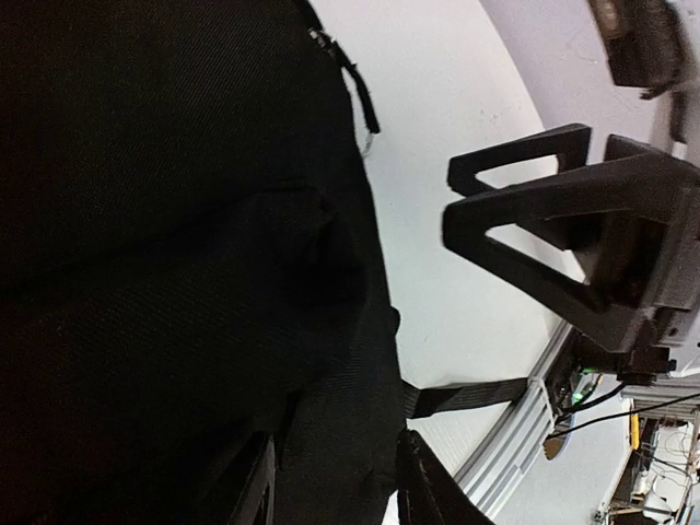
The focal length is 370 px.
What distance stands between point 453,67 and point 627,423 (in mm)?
834

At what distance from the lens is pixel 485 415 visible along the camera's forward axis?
0.35 m

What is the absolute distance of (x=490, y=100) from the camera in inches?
15.97

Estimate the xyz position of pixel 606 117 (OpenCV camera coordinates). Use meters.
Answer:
(0.381, -0.198, 0.416)

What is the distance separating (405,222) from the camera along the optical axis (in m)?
0.31

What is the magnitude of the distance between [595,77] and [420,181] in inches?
13.82

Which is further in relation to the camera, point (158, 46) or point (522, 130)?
point (522, 130)

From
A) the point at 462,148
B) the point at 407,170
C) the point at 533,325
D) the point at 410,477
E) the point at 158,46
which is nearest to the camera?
the point at 410,477

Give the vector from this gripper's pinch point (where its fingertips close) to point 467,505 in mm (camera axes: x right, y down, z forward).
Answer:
(24, -3, -35)

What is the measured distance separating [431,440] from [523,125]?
1.336ft

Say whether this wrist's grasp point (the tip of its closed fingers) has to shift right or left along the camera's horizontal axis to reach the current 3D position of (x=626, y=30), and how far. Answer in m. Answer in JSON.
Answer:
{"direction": "right", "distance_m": 0.100}

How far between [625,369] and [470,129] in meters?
0.35

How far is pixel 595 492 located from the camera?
519mm

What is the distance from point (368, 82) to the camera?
0.30 m

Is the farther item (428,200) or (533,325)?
(533,325)

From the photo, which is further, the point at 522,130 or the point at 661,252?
the point at 522,130

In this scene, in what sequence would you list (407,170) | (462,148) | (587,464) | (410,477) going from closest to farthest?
(410,477)
(407,170)
(462,148)
(587,464)

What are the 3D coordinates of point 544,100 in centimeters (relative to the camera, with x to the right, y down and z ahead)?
(30.6, -23.4, 47.0)

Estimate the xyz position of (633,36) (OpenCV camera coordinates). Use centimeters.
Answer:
(10.6, -7.9, 8.9)

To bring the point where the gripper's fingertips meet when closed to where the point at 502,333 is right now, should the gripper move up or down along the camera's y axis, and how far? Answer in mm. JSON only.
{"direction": "down", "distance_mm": 31}

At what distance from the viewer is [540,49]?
0.43 m

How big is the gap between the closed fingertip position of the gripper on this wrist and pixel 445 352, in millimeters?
248

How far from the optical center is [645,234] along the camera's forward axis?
0.10 m

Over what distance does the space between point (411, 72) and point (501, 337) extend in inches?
11.39

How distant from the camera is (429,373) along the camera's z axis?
308 millimetres

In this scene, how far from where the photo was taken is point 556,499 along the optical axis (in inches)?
16.53
